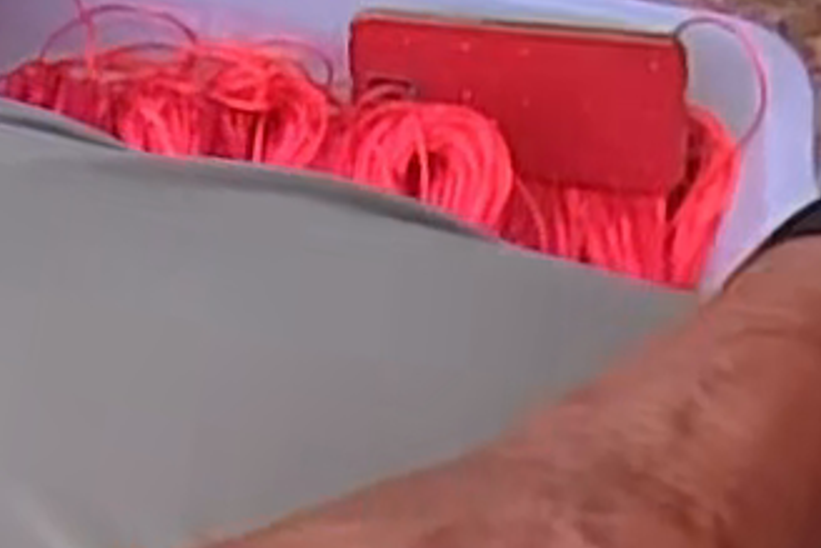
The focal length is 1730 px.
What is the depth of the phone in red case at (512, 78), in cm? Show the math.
Edges: (352, 86), (690, 114)
Physical size ≈ 16.2 cm
Apparent size = √((690 − 352)² + (114 − 86)²) = 339 px
Depth = focal length × physical size ÷ apparent size = 1730 × 16.2 ÷ 339 = 82.7 cm
